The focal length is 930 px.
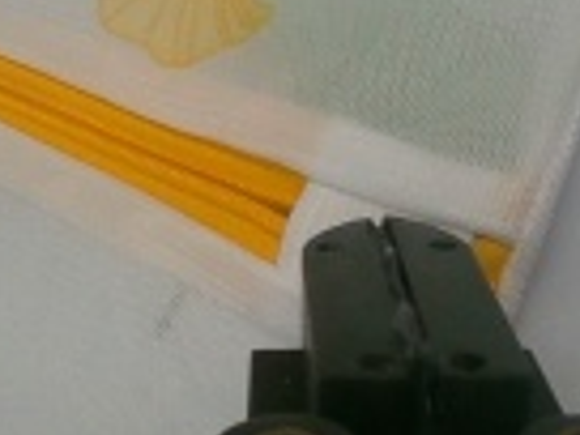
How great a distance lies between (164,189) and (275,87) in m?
0.021

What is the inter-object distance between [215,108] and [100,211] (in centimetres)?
2.3

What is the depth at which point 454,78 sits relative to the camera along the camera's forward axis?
11.4 cm

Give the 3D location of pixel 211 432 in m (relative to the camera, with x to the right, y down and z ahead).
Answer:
(-0.009, 0.025, 0.106)

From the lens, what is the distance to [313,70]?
0.408 ft

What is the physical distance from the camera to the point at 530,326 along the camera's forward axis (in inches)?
3.91

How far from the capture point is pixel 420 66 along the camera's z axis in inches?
4.61

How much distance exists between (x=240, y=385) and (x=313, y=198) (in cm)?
2.5

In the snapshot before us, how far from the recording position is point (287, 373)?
0.085m

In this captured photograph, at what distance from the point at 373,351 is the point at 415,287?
0.011 m

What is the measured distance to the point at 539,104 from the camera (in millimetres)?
108

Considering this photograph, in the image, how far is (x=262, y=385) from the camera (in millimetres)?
85

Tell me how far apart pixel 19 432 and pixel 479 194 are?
71 mm

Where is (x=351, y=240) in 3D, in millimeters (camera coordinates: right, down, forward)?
(6, 2, 92)

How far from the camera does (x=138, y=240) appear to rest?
0.424 feet

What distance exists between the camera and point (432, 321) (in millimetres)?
79

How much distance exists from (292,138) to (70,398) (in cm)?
4.6

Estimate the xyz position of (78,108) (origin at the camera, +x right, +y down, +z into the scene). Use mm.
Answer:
(-32, -17, 143)
